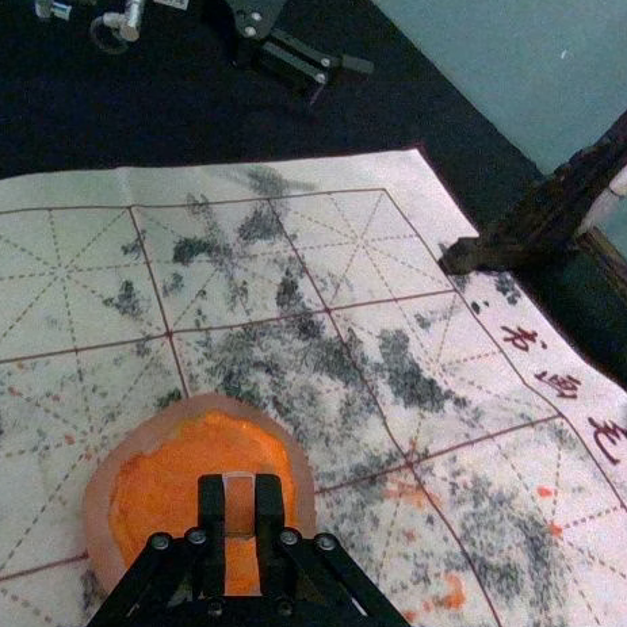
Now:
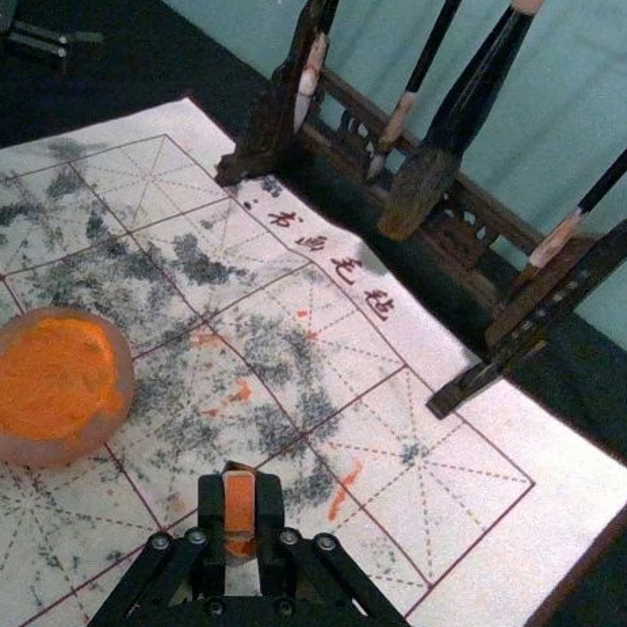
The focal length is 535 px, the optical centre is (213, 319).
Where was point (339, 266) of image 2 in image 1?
[598, 431]
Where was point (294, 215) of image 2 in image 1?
[535, 337]
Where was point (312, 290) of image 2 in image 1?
[560, 459]
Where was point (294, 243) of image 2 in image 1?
[534, 377]
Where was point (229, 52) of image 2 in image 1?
[469, 101]
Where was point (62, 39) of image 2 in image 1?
[325, 62]
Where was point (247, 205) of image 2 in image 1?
[475, 306]
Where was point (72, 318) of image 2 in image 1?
[247, 421]
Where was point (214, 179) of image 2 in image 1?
[438, 262]
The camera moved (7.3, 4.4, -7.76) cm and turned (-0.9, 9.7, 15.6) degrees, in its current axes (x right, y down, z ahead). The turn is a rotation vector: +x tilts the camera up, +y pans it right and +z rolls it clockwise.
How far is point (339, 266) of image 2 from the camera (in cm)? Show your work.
Same point in image 1: (598, 431)
Lens distortion: small
Without the rotation = (598, 431) rotated by (0.9, -9.7, -15.6) degrees = (487, 326)
Shift in x = 487 - 339 = 148 px
Pixels from centre = 487 - 213 = 274 px
Depth = (focal length × move right - pixels from centre × move ahead) / shift = (535 × 7.3 - 274 × (-7.76)) / 148 = (3905.5 - (-2126.24)) / 148 = 6031.74 / 148 = 40.8 cm
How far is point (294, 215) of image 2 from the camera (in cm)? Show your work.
Same point in image 1: (535, 337)
Lens distortion: small
Without the rotation = (535, 337) rotated by (0.9, -9.7, -15.6) degrees = (416, 259)
Shift in x = 416 - 294 = 122 px
Pixels from centre = 416 - 213 = 203 px
Depth = (focal length × move right - pixels from centre × move ahead) / shift = (535 × 7.3 - 203 × (-7.76)) / 122 = (3905.5 - (-1575.28)) / 122 = 5480.78 / 122 = 44.9 cm
